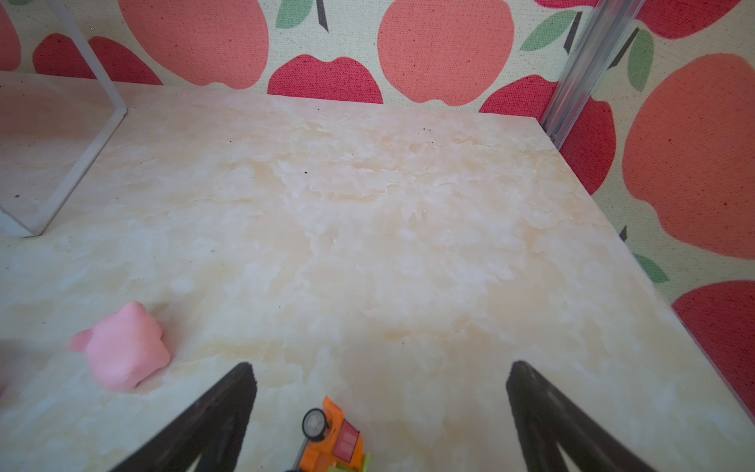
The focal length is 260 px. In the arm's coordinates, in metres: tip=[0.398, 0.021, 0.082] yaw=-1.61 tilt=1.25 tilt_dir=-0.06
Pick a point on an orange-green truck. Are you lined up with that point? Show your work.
Orange-green truck: pixel (332, 439)
Where the gripper would land if lowered vertically: (371, 423)
Offset right in the picture ≈ -0.018 m
Offset up in the picture ≈ -0.012 m
Picture right, in the arm's axes = (cos(yaw), sin(yaw)) = (cos(-1.61), sin(-1.61)) = (-0.039, -0.999)
Picture up, in the arm's axes = (-sin(yaw), cos(yaw)) = (0.999, -0.039)
Move = offset right × picture right + offset up × picture up = -0.018 × (-0.039, -0.999) + (-0.012) × (0.999, -0.039) = (-0.011, 0.018) m
Target = tip + move = (0.398, 0.021) + (-0.011, 0.018) = (0.387, 0.039) m
Distance to move = √((-0.011)² + 0.018²) = 0.021 m
Lined up (within 0.02 m)? 0.021 ≥ 0.02, so no
